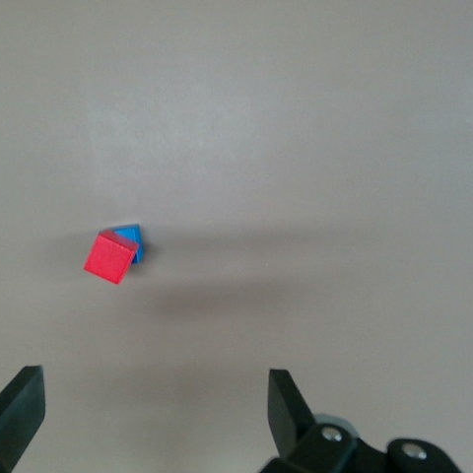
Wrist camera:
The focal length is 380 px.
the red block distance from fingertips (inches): 12.3
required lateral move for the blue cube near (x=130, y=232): left
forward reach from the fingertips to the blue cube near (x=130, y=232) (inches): 14.1
